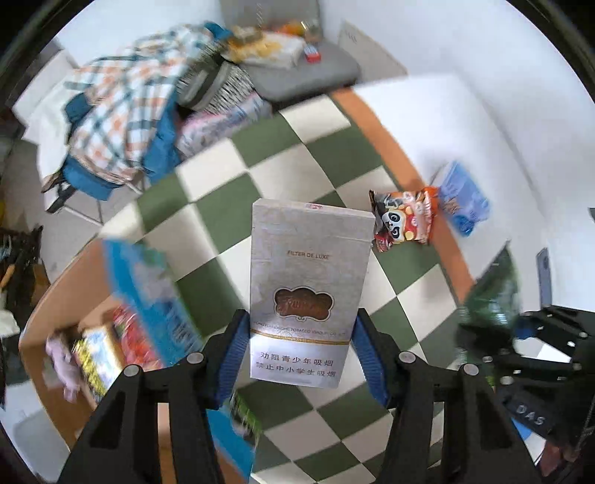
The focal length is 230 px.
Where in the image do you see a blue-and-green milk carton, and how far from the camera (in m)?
(148, 283), 0.174 m

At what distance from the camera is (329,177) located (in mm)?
255

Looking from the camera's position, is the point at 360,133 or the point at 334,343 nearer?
the point at 334,343

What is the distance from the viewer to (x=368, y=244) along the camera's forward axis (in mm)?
97

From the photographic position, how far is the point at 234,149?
252 millimetres

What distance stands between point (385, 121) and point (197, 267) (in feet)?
1.02

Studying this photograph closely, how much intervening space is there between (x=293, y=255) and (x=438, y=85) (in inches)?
18.28

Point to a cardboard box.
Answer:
(56, 308)

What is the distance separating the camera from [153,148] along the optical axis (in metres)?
0.57

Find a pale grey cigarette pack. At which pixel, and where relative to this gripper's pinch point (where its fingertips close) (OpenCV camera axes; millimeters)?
[308,283], offset (4, -21, -27)

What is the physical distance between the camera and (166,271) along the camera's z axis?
220mm

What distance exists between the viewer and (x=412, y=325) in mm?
244

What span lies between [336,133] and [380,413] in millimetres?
367

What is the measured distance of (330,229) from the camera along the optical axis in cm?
9.6

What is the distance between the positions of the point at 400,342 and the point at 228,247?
0.23 metres

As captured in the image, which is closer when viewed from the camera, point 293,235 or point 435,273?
point 293,235

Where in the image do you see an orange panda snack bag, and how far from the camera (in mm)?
[403,219], 211 mm

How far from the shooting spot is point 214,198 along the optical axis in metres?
0.24

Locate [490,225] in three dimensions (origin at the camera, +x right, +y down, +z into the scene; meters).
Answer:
(0.301, -0.044, 0.264)

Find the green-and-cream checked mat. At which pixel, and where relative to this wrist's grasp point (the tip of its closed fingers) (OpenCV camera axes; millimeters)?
(283, 145), offset (-19, -166, 125)

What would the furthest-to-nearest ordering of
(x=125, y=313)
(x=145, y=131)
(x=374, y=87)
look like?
(x=145, y=131), (x=374, y=87), (x=125, y=313)

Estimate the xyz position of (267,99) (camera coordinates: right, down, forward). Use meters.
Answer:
(-0.103, -0.505, 0.621)

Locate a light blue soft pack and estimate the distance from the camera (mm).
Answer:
(462, 201), 228 mm
